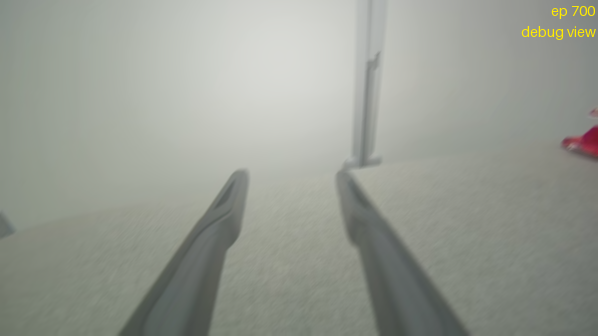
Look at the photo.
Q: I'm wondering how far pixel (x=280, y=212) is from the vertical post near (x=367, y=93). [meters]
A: 0.453 m
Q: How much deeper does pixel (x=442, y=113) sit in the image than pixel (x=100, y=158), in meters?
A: 0.093 m
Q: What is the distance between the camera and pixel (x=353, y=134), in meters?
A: 0.612 m
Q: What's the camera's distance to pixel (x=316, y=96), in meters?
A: 0.551 m
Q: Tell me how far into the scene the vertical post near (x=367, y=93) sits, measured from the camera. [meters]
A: 0.586 m
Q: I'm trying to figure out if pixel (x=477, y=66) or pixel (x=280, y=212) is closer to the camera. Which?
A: Pixel (x=280, y=212)
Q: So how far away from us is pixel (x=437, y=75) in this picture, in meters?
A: 0.575 m
